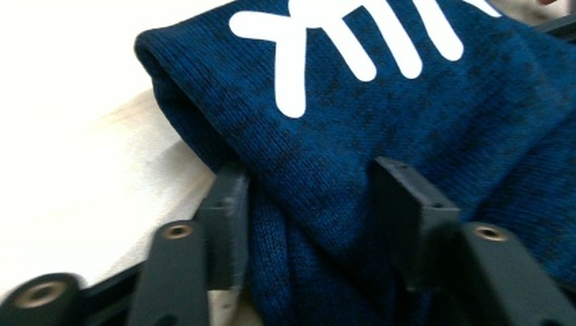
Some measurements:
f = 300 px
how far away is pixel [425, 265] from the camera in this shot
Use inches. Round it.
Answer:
3 in
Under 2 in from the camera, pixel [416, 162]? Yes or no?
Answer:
no
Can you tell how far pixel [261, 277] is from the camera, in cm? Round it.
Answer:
8 cm
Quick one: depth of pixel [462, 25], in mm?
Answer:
114 mm
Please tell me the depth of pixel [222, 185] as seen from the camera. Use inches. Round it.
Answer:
3 in
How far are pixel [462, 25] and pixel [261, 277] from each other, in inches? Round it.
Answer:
5 in
